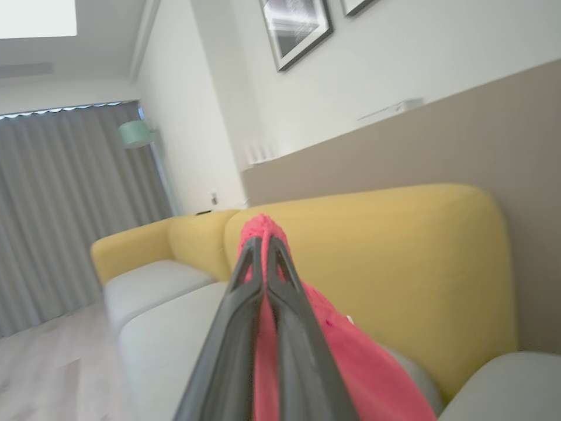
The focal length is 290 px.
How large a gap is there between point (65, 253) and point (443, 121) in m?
3.307

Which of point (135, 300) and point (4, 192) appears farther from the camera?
point (4, 192)

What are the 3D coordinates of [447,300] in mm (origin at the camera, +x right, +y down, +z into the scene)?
(353, 191, 612)

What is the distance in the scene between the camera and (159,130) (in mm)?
2872

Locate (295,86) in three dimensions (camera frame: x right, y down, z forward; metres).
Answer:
(0.080, -0.678, 1.595)

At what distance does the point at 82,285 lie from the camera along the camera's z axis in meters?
2.768

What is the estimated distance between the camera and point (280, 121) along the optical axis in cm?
176.6

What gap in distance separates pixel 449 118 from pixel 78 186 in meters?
3.257

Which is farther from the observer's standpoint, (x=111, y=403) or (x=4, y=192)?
(x=4, y=192)

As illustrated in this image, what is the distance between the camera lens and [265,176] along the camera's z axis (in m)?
1.605

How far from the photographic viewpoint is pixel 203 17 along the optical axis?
1735 millimetres

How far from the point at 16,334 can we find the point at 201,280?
7.459 feet

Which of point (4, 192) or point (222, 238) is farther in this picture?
point (4, 192)

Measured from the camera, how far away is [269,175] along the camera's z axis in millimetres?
1563

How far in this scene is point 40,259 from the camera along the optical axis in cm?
258.4

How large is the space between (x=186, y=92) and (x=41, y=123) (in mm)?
1769

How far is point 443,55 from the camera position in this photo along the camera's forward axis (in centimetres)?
100.4
